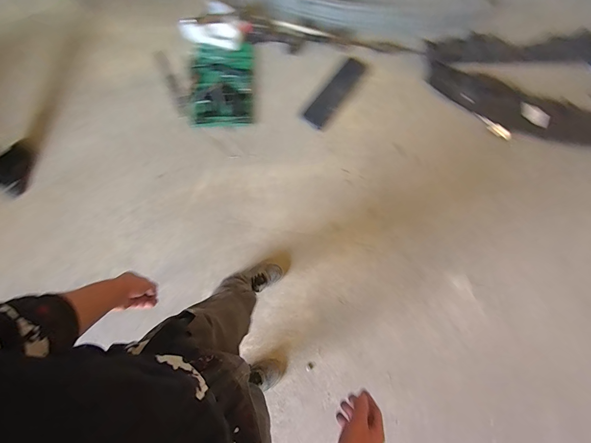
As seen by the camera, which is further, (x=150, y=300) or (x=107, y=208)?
(x=107, y=208)

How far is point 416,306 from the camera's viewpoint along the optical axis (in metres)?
1.353

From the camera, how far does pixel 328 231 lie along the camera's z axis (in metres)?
1.378

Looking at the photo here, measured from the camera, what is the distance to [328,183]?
1.433m

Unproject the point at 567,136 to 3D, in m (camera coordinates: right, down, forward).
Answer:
(1.269, -0.398, 1.459)

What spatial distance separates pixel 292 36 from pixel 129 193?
1.123 metres

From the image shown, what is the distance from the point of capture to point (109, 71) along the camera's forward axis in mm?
1621

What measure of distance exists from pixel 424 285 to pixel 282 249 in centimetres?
64.6

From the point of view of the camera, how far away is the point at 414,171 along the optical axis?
1.483 m

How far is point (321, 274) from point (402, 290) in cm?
36.3

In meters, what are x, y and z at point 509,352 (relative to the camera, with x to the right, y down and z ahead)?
(0.884, 0.541, 1.293)

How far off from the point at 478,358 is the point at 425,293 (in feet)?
1.001

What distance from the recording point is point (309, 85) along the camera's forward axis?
1.575 metres

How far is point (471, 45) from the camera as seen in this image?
5.218 ft

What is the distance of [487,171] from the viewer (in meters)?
1.469

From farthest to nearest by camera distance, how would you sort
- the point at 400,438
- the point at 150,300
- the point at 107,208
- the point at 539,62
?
the point at 539,62 → the point at 107,208 → the point at 400,438 → the point at 150,300

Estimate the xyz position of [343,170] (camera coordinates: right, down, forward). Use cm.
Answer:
(22.2, -23.7, 145.9)

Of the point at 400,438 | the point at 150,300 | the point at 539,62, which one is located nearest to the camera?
the point at 150,300

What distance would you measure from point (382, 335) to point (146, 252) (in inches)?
42.27

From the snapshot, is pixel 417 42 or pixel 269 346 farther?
pixel 417 42

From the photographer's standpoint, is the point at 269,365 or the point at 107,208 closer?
the point at 269,365

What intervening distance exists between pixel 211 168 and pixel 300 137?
1.488 feet

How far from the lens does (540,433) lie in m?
1.185
